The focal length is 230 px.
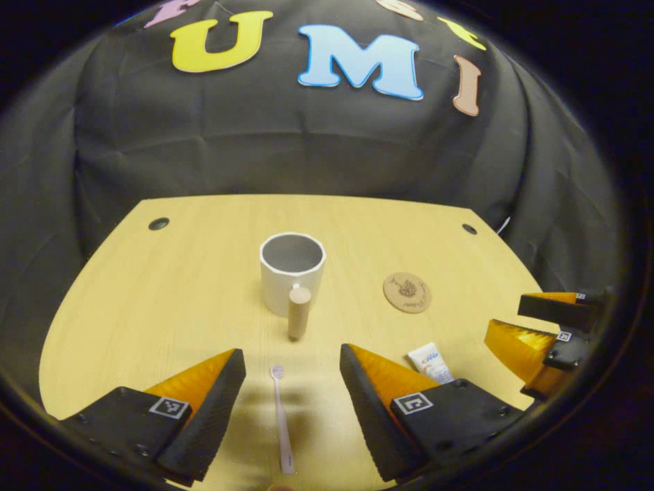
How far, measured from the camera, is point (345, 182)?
27.13 inches

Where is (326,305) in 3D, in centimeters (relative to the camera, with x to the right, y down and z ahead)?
(0.1, 10.2, 32.3)

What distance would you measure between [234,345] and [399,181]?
2.363 feet

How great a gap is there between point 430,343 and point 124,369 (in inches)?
17.32

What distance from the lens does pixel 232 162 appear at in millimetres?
576

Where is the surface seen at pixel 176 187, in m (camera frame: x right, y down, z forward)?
(-0.487, -0.228, 0.586)

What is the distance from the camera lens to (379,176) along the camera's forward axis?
0.691m

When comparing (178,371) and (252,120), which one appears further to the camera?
(252,120)

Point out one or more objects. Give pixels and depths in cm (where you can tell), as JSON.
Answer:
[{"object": "wooden handle", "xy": [298, 313], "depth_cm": 21.5}, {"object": "white cup", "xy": [291, 270]}, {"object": "light wooden table", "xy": [172, 300], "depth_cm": 27.1}, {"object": "pale pink toothbrush", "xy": [280, 417], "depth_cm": 17.1}]

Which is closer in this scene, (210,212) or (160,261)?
(160,261)

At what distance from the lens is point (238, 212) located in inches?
19.79

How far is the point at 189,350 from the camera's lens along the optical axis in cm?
21.4

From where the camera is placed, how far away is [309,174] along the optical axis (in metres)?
0.649

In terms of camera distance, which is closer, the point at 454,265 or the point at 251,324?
the point at 251,324

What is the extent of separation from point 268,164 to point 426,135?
0.533 m

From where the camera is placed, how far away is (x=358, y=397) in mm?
89

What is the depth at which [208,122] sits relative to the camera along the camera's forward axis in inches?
18.53

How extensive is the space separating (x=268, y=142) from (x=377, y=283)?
509mm
